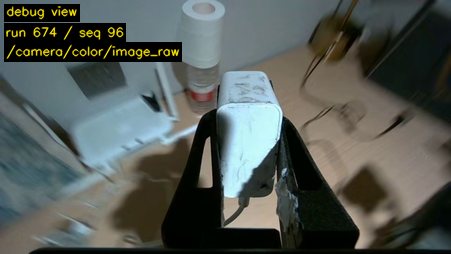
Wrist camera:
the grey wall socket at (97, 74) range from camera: 46.6cm.
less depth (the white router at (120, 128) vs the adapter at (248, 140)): The adapter.
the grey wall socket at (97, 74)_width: 9.2cm.
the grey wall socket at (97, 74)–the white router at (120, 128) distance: 13.6cm.
